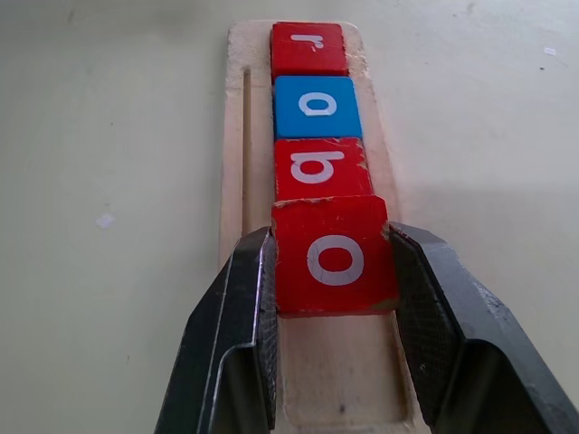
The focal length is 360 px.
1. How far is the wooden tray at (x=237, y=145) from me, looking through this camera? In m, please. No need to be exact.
Somewhere near 0.13 m.
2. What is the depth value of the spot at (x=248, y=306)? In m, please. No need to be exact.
Looks like 0.06 m.
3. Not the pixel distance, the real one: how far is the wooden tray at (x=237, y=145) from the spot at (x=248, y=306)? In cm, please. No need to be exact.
~8 cm
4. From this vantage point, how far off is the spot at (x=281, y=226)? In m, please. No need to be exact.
About 0.09 m.
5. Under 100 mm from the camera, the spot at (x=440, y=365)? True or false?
true
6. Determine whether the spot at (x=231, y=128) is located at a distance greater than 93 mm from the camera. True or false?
true
